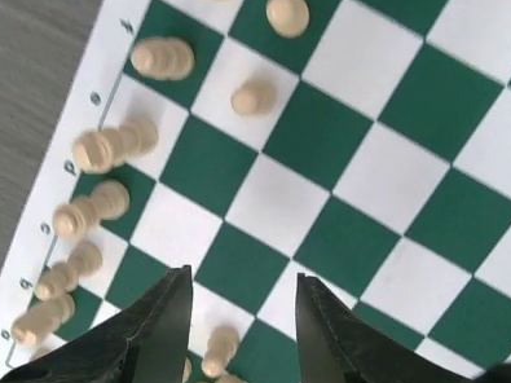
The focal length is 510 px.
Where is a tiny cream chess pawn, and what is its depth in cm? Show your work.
Position in the image: (76, 218)
Edges: (82, 195), (98, 223)
Span in the image = √((98 - 82)² + (223 - 195)²) = 32 px
Actual span ≈ 1.4 cm
Depth = focal length · actual span / span in the image = 510 · 1.4 / 32 = 22.3 cm
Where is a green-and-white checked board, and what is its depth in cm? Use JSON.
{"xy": [453, 161], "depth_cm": 21.4}
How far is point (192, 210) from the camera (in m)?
0.24
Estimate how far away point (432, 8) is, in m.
0.20
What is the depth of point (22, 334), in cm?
24.0
